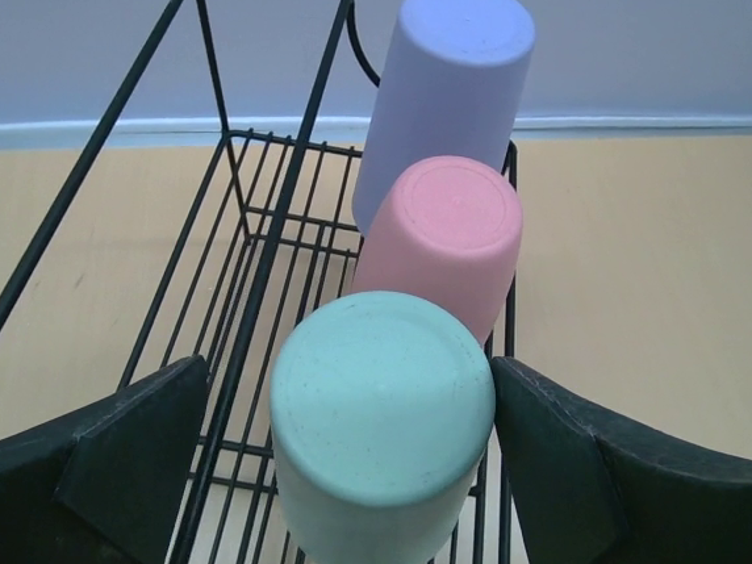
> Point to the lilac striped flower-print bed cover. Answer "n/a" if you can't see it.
n/a
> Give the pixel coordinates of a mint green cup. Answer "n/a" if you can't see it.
(381, 435)
